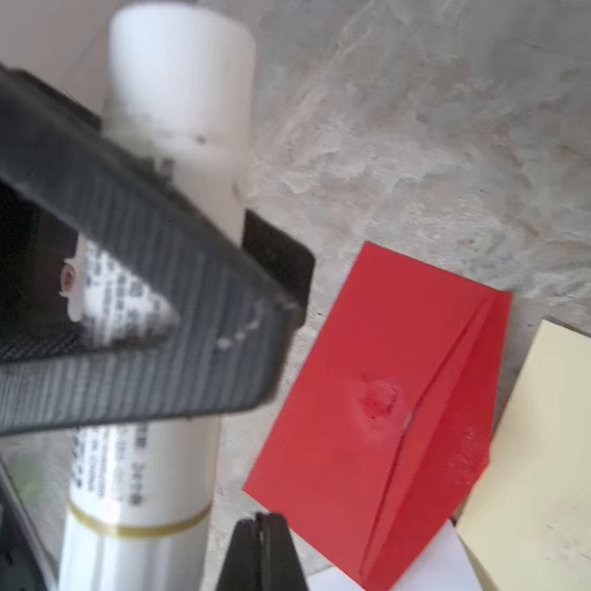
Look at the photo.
Give me the width of the red envelope, please. Give it in inches. Just the number. Answer: 5.8
Tell me which of the white glue tube and the red envelope is more distant from the lens. Answer: red envelope
